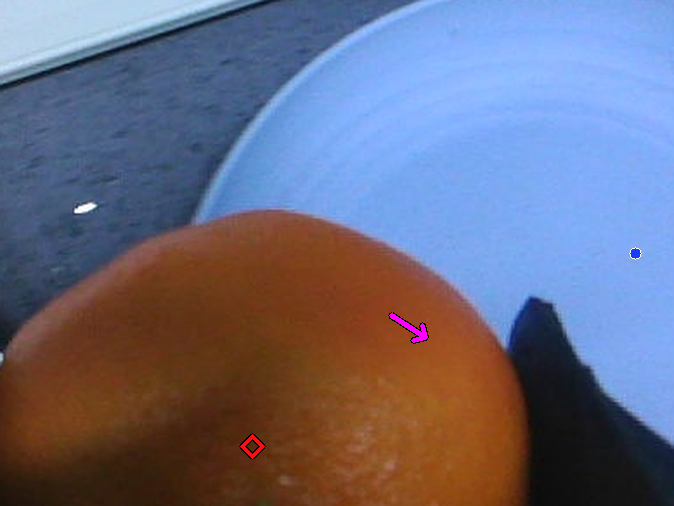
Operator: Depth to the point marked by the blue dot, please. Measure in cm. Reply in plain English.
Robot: Relative to the camera, the point marked by the blue dot sits at a depth of 25.8 cm.
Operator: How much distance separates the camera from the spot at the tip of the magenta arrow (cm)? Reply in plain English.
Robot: As far as I can tell, the spot at the tip of the magenta arrow is 9.7 cm from the camera.
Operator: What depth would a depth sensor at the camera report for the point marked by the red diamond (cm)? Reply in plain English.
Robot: From where the picture was taken, the point marked by the red diamond is about 8.5 cm away.
